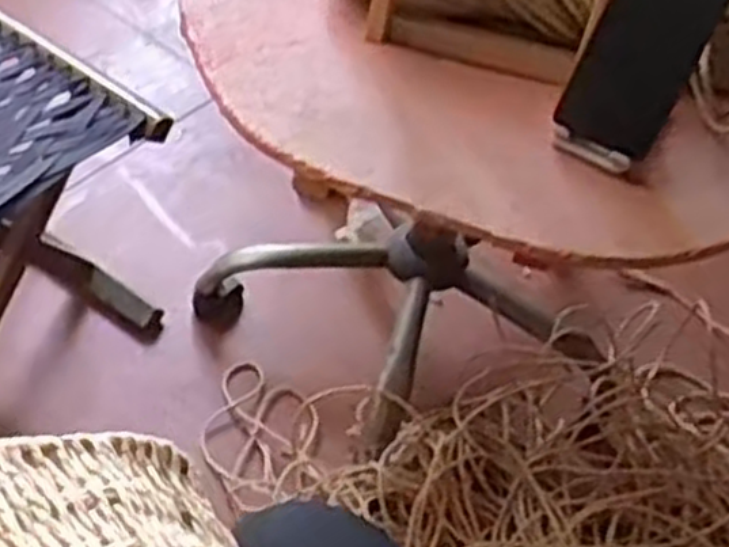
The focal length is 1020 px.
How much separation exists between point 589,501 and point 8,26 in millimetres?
727

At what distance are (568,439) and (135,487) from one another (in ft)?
2.54

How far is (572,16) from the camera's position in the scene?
0.84m

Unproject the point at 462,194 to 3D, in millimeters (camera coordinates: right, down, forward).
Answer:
(68, -55, 761)

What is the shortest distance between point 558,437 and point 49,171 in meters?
0.58

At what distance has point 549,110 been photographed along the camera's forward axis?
2.663 feet

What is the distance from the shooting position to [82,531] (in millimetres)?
320

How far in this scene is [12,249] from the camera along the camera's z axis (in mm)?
970

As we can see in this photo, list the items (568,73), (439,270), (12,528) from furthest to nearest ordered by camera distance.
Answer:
1. (439,270)
2. (568,73)
3. (12,528)

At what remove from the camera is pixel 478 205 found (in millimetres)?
755

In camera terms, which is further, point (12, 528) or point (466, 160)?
point (466, 160)

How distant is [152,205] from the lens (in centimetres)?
125.2

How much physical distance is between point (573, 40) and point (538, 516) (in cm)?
45.0

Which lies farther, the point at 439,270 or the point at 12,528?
the point at 439,270

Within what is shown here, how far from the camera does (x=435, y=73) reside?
85.2 cm

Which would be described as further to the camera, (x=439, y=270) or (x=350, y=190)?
(x=439, y=270)

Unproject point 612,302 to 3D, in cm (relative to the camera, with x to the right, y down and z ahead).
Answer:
(29.8, 3.9, 129.3)

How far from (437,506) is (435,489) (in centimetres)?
1.8

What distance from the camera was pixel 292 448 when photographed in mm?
1038

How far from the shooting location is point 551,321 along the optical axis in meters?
1.11

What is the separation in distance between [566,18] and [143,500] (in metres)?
0.62

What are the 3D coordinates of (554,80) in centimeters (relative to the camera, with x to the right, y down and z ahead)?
(14.3, -14.6, 83.1)

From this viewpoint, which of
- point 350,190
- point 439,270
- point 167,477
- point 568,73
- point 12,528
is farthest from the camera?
point 439,270
